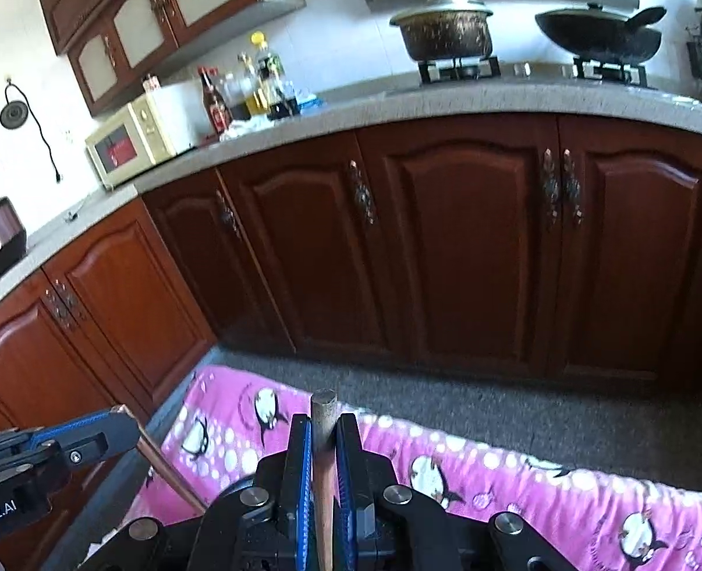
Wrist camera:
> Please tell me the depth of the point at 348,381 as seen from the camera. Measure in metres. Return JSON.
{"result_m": 1.130}
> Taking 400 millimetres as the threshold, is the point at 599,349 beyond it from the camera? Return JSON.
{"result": true}
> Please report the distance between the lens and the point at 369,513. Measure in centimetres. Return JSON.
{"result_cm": 7.1}
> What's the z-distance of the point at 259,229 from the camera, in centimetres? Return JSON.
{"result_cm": 95.1}
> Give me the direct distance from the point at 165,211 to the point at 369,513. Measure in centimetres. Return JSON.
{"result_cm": 118.6}
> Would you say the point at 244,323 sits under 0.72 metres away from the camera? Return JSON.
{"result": false}
